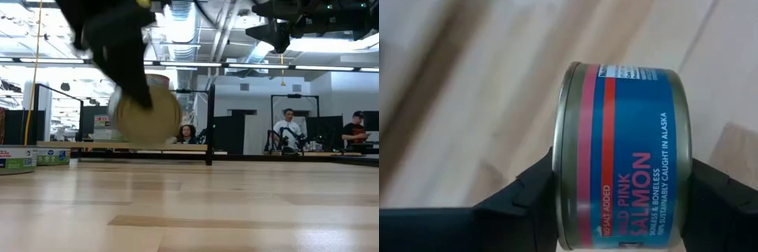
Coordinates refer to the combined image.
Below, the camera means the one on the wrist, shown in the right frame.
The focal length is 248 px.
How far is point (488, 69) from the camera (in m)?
0.242
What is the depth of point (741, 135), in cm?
15.3
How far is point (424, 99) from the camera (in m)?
0.264
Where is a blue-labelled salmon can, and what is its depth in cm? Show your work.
Pixel: (623, 160)
Edges: (552, 156), (691, 156)
Apparent span = 691 − 552 = 139 px
Actual span ≈ 4.5 cm
Depth = focal length × actual span / apparent span = 248 × 4.5 / 139 = 8.0 cm
